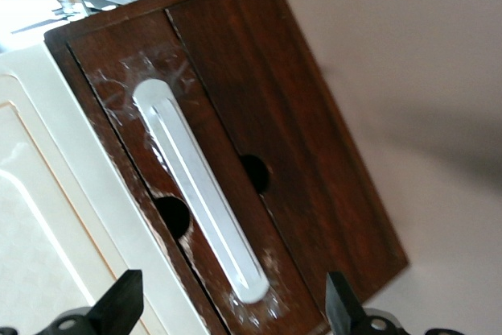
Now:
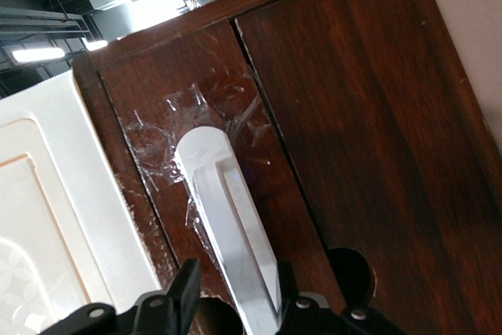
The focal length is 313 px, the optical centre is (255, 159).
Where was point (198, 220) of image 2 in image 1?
[153, 143]
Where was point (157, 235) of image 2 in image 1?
[123, 156]
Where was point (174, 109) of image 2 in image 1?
[128, 68]
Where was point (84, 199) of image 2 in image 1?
[63, 134]
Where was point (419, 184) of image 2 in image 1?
[290, 114]
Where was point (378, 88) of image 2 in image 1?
[260, 55]
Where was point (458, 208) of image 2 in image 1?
[313, 127]
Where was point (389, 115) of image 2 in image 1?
[269, 72]
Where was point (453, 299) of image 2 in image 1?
[316, 182]
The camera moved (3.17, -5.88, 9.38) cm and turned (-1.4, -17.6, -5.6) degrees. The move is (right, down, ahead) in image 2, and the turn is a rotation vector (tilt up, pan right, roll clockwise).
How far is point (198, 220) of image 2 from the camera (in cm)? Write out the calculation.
Match in image 1: (153, 143)
Lens distortion: small
Without the rotation = (153, 143) rotated by (1.4, 17.6, 5.6) degrees = (255, 131)
Disparity in y = 131 - 220 = -89 px
Pixels from centre = 131 - 159 = -28 px
Depth = (focal length * move down - pixels from centre * move ahead) / disparity = (313 * (-5.88) - (-28) * 9.38) / (-89) = (-1840.44 - (-262.64)) / (-89) = -1577.8 / (-89) = 17.7 cm
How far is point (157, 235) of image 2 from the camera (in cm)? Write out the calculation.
Match in image 1: (123, 156)
Lens distortion: small
Without the rotation = (123, 156) rotated by (1.4, 17.6, 5.6) degrees = (227, 141)
Disparity in y = 141 - 235 = -94 px
Pixels from centre = 141 - 159 = -18 px
Depth = (focal length * move down - pixels from centre * move ahead) / disparity = (313 * (-5.88) - (-18) * 9.38) / (-94) = (-1840.44 - (-168.84)) / (-94) = -1671.6 / (-94) = 17.8 cm
